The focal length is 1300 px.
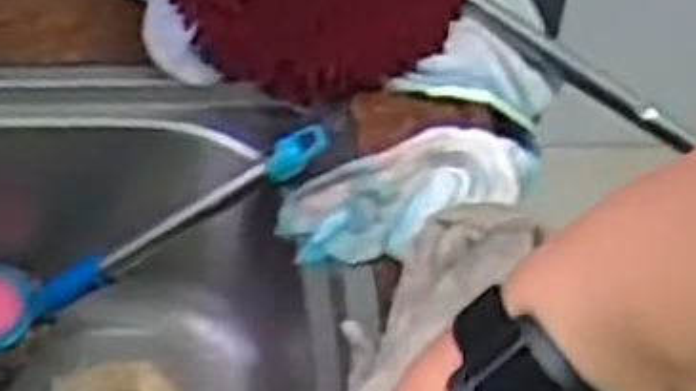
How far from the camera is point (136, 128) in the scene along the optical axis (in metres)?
0.772

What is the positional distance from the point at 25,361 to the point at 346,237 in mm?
249

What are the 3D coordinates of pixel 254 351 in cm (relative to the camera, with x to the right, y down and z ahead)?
(-5.7, 9.6, 79.7)

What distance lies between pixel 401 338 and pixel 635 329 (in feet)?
0.721

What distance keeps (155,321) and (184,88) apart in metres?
0.167

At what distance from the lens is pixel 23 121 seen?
76.1cm

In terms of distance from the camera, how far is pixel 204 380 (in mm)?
794

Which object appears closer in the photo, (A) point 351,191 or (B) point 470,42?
(A) point 351,191

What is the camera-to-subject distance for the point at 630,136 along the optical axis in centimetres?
84.2

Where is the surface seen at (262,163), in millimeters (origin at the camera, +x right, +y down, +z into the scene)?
(-48, -18, 726)

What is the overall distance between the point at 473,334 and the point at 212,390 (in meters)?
0.401

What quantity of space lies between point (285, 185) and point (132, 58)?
128mm

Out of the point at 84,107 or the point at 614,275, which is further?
the point at 84,107

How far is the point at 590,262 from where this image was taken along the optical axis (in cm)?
39.4

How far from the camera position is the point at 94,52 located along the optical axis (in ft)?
2.579

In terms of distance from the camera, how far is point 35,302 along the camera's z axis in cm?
79.4

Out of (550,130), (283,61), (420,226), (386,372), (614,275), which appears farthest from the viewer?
(550,130)

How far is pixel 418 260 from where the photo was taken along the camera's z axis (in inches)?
25.46

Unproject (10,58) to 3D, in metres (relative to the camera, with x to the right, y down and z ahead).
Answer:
(-0.202, -0.082, 0.769)

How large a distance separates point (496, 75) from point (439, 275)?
0.219 m

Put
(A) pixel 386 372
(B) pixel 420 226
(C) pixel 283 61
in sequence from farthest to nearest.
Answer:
(C) pixel 283 61
(B) pixel 420 226
(A) pixel 386 372

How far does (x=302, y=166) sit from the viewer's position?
2.383ft

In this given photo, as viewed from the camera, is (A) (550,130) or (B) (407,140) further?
(A) (550,130)
